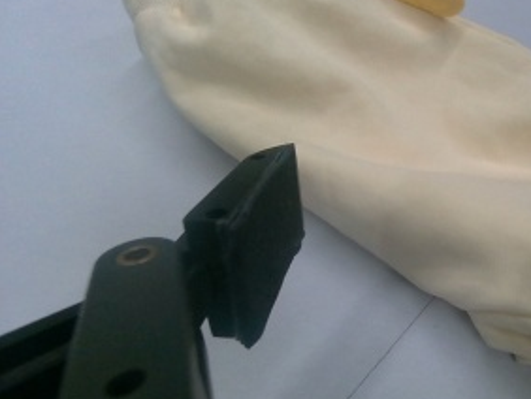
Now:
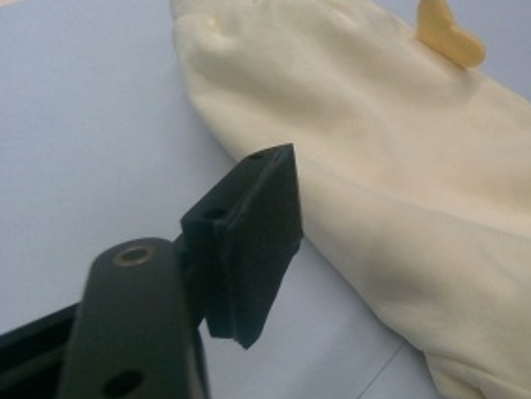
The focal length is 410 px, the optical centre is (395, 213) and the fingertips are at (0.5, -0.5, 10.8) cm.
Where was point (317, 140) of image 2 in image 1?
[313, 121]
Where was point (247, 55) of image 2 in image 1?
[224, 41]
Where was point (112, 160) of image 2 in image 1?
[96, 161]
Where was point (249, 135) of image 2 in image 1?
[242, 129]
